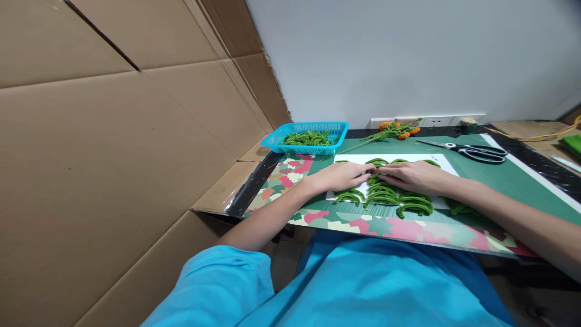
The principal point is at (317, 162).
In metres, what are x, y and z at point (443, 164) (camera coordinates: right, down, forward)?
(0.326, 0.007, 0.376)

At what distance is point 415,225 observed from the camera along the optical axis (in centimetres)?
26.6

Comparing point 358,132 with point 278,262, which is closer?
point 358,132

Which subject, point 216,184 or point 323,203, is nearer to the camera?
point 323,203

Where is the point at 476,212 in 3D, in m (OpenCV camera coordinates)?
(0.287, 0.120, 0.262)

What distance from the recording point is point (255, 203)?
36.1 centimetres

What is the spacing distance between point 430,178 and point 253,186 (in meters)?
0.422

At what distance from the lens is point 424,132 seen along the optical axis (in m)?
0.531

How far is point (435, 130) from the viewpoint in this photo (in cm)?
53.0

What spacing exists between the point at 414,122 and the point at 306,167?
429mm

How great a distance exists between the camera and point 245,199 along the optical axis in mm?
378

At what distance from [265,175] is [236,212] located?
0.149m

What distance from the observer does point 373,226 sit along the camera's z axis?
273mm

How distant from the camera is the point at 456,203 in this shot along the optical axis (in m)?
0.276

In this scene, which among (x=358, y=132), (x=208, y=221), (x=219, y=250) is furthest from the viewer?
(x=358, y=132)

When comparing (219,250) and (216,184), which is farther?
(216,184)

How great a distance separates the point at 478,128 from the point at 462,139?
3.86 inches

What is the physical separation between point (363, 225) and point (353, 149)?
30.7cm

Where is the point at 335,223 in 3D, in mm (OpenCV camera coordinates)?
(35, 162, 289)

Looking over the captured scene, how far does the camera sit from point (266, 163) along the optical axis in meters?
0.492

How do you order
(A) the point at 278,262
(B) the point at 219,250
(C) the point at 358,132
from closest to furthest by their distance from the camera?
(B) the point at 219,250
(C) the point at 358,132
(A) the point at 278,262

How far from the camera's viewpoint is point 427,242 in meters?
0.242

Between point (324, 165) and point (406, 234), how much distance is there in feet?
0.925
